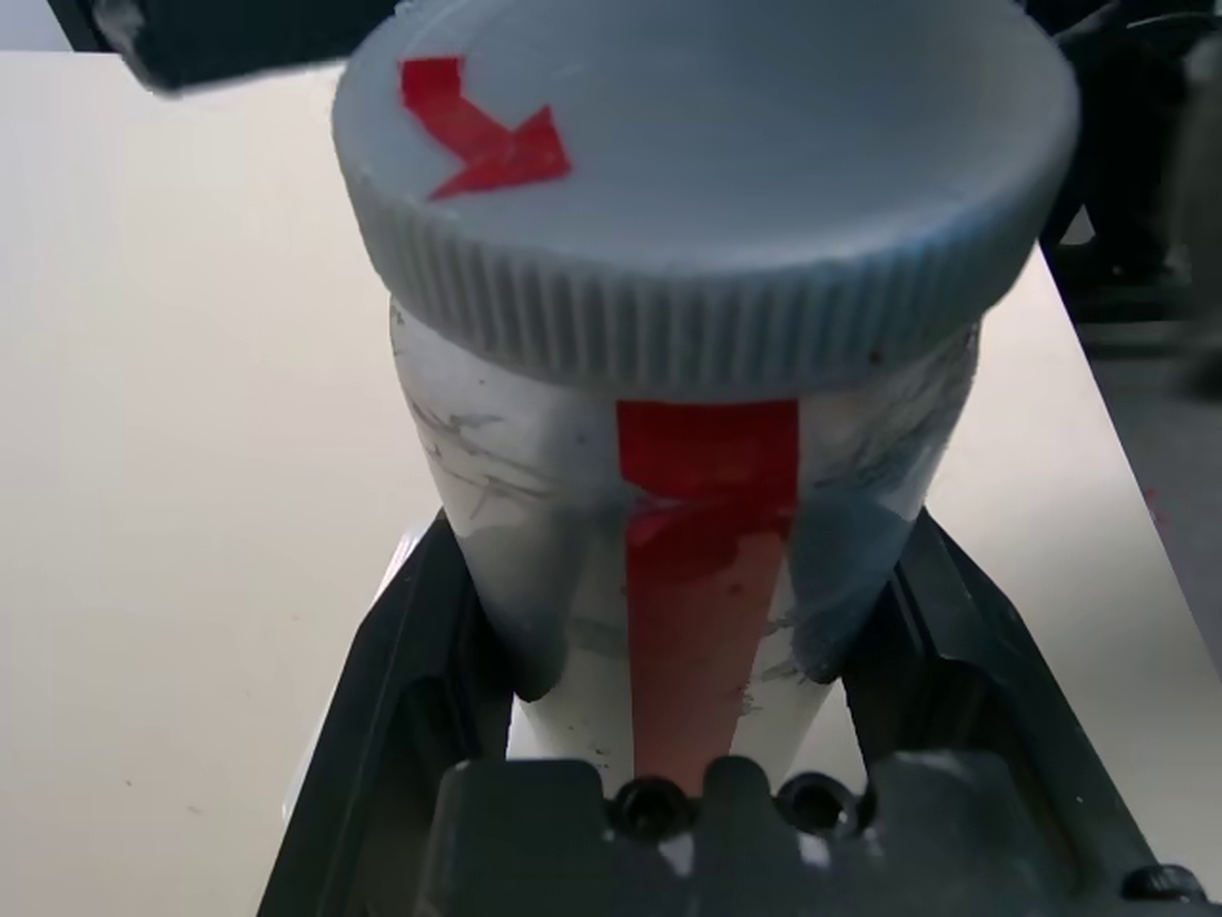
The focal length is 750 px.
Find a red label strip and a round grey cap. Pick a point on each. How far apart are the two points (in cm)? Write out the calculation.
Red label strip: at (707, 554), depth: about 6.5 cm
Round grey cap: at (652, 199), depth: about 4.8 cm
Gap across the image: about 2.6 cm
Depth gap = 6.5 - 4.8 = 1.7 cm
Straight-line distance = sqrt(gap across the image^2 + depth gap^2) = sqrt(2.6^2 + 1.7^2) = 3.1 cm
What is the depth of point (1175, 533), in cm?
106.1
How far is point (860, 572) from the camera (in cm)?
7.4
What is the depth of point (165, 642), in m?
0.253
